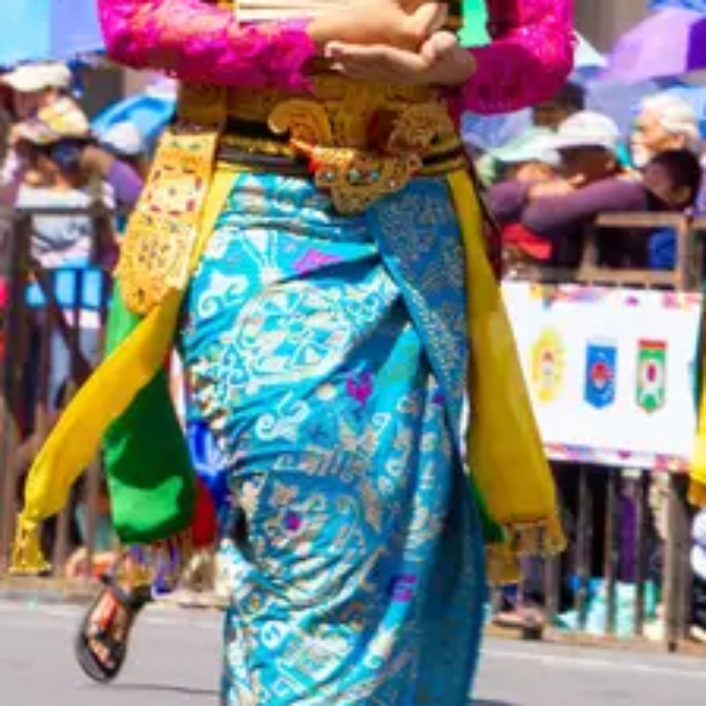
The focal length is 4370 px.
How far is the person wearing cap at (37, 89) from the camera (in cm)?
1656.2
